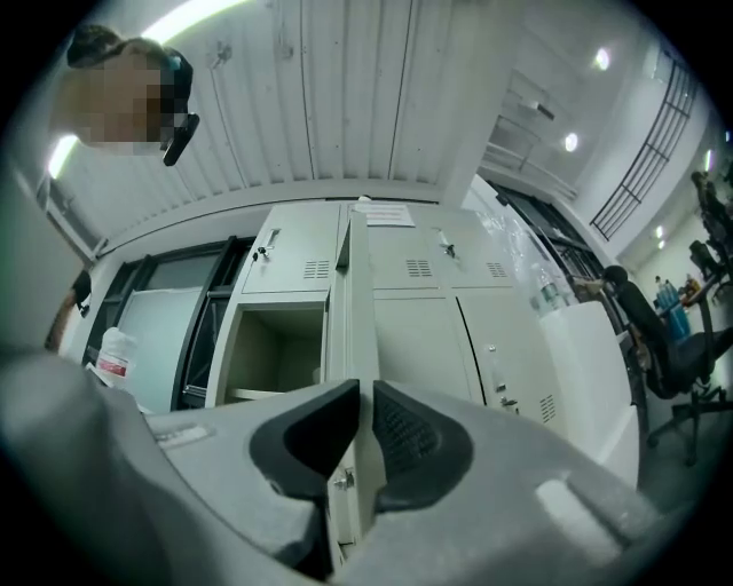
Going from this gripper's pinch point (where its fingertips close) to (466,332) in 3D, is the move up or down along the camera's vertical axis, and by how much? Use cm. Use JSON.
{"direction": "down", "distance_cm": 4.4}

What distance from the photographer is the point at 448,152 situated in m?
1.21

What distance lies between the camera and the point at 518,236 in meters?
0.72

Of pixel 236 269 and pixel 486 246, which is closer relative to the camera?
pixel 486 246

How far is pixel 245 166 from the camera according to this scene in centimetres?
121.6

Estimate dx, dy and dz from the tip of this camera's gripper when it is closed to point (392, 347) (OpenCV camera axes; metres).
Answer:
(0.061, 0.064, 0.253)

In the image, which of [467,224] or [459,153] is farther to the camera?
[459,153]

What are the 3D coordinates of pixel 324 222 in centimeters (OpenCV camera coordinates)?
(-15.1, -25.1, 57.8)

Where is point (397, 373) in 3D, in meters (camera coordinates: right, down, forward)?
(0.063, 0.165, 0.329)

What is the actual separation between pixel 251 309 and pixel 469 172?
1.79 meters

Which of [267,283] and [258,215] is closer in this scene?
[267,283]

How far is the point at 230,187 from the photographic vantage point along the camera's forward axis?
134.4 cm

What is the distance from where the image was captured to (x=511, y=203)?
8.168 ft

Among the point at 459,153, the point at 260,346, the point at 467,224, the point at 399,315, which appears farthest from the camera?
the point at 459,153

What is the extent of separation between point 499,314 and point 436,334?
21.7cm

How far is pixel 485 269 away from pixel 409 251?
262mm

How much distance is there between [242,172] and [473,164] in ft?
6.96

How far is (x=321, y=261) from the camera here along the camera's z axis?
1.574 ft

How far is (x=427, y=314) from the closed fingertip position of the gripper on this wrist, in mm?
337

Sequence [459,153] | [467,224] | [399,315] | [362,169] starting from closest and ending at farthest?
[399,315] < [467,224] < [459,153] < [362,169]

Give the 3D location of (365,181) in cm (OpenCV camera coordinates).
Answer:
(-1.1, -107.6, 148.8)

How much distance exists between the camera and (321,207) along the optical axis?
63.1 cm

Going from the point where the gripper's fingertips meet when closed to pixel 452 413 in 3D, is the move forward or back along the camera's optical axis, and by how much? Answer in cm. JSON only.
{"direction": "back", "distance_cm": 4.5}

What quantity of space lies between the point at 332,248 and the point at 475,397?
1.757 ft

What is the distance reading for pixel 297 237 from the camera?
532mm

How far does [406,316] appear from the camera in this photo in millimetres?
400

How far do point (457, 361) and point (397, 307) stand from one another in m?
0.19
